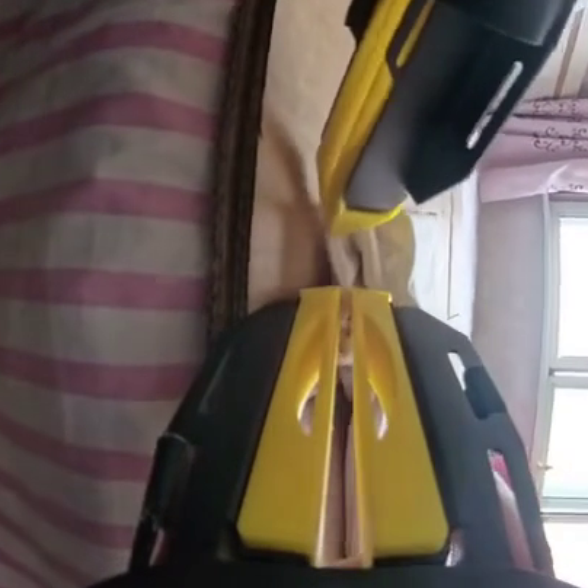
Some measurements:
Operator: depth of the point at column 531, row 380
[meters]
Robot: 2.50 m
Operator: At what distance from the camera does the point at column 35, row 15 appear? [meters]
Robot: 0.25 m
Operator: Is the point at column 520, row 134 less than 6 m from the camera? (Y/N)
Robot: Y
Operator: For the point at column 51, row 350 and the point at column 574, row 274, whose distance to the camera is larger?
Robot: The point at column 574, row 274
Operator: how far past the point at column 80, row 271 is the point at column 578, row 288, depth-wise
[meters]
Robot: 2.35 m
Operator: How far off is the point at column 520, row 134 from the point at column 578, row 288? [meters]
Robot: 1.22 m
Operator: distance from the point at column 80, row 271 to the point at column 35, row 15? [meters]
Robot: 0.24 m
